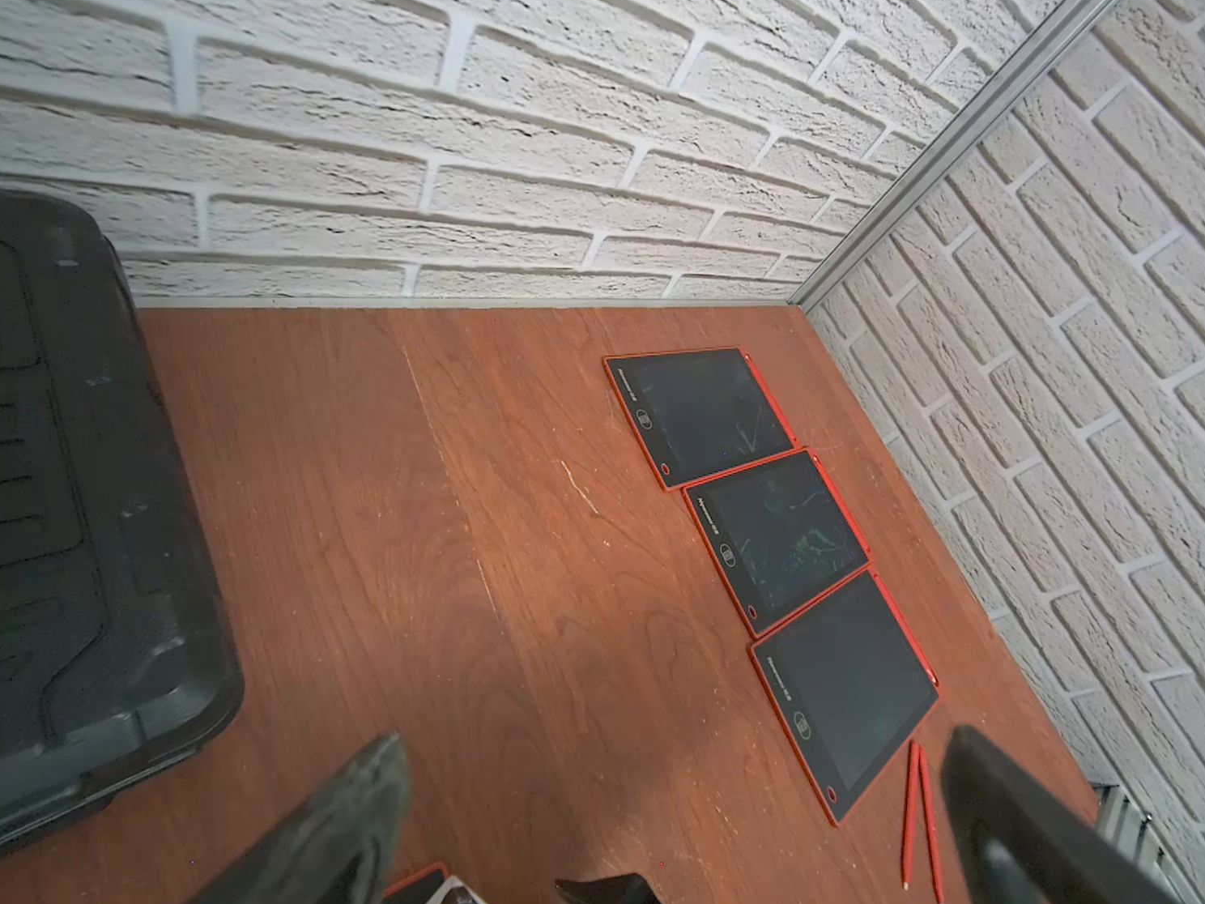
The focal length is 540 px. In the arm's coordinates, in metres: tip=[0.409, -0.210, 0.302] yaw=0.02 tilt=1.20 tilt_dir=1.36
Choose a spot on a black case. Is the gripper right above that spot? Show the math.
Black case: pixel (79, 680)
Spot straight below the gripper: (410, 845)
Offset right in the image ≈ -0.142 m
Offset up in the image ≈ 0.041 m
Image right, in the arm's axes = (cos(yaw), sin(yaw)) = (cos(0.02), sin(0.02)) = (1.000, 0.020)
Image up, in the arm's axes = (-sin(yaw), cos(yaw)) = (-0.020, 1.000)
Move = offset right × image right + offset up × image up = -0.142 × (1.000, 0.020) + 0.041 × (-0.020, 1.000) = (-0.143, 0.038) m
Goal = tip + move = (0.409, -0.210) + (-0.143, 0.038) = (0.266, -0.172) m
Length of the move = √((-0.143)² + 0.038²) = 0.148 m
Lined up (within 0.02 m)? 0.148 ≥ 0.02, so no
